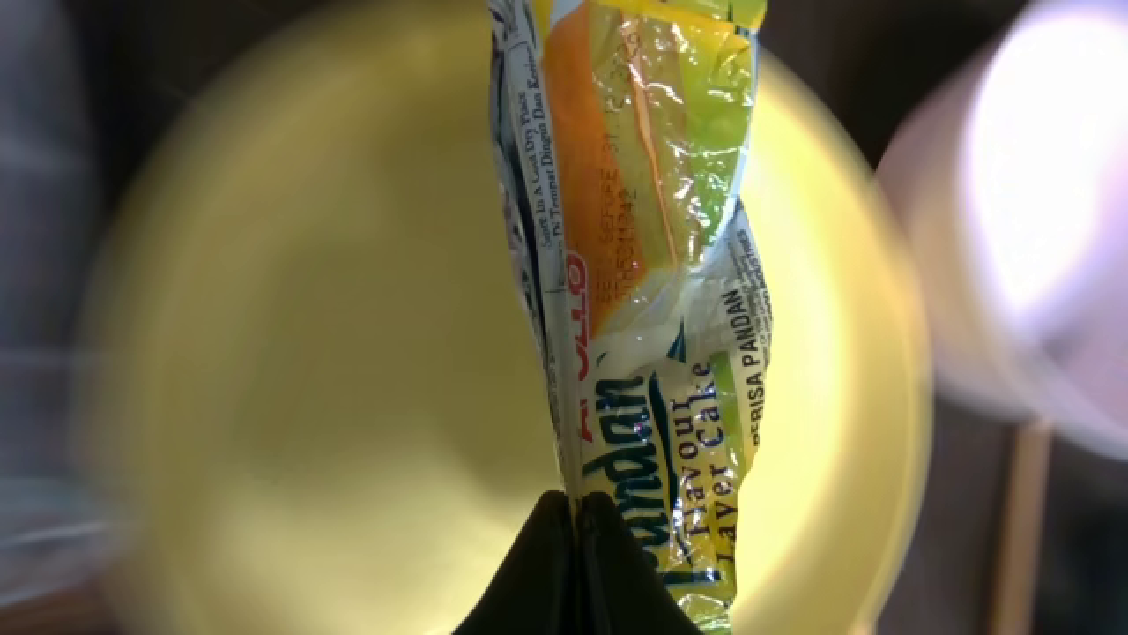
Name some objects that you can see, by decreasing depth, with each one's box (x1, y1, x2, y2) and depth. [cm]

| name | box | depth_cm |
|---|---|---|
| white cup | [878, 0, 1128, 459] | 19.0 |
| brown wooden stick | [989, 420, 1054, 635] | 18.4 |
| yellow round bowl | [88, 2, 931, 635] | 13.3 |
| clear plastic container | [0, 0, 102, 610] | 11.8 |

